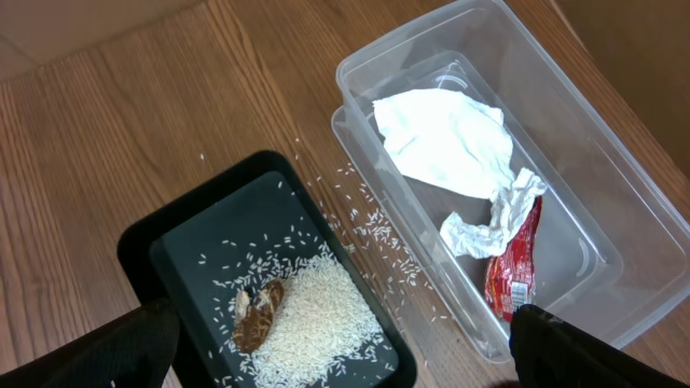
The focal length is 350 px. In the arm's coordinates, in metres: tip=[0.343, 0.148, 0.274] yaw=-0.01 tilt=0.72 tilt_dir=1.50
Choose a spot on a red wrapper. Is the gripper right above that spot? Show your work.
Red wrapper: at (509, 286)
Where the gripper would land: (329, 297)
Offset right in the picture ≈ 0.183 m
Offset up in the picture ≈ 0.013 m
Picture right, in the arm's axes = (cos(yaw), sin(yaw)) = (cos(-0.01), sin(-0.01)) = (1.000, -0.010)
Picture up, in the arm's axes = (-sin(yaw), cos(yaw)) = (0.010, 1.000)
Move = offset right · picture right + offset up · picture up = 0.183 · (1.000, -0.010) + 0.013 · (0.010, 1.000) = (0.183, 0.011) m
Goal = tip + move = (0.343, 0.148) + (0.183, 0.011) = (0.526, 0.159) m
Distance to move = √(0.183² + 0.011²) = 0.183 m
Lined up (within 0.02 m)? 0.183 ≥ 0.02, so no
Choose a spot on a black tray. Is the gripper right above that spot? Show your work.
Black tray: at (238, 208)
Where the gripper would land: (329, 297)
Offset right in the picture ≈ -0.103 m
Offset up in the picture ≈ 0.092 m
Picture right, in the arm's axes = (cos(yaw), sin(yaw)) = (cos(-0.01), sin(-0.01)) = (1.000, -0.010)
Picture up, in the arm's axes = (-sin(yaw), cos(yaw)) = (0.010, 1.000)
Move = offset right · picture right + offset up · picture up = -0.103 · (1.000, -0.010) + 0.092 · (0.010, 1.000) = (-0.102, 0.093) m
Goal = tip + move = (0.343, 0.148) + (-0.102, 0.093) = (0.241, 0.241) m
Distance to move = √((-0.102)² + 0.093²) = 0.138 m
Lined up (within 0.02 m)? 0.138 ≥ 0.02, so no
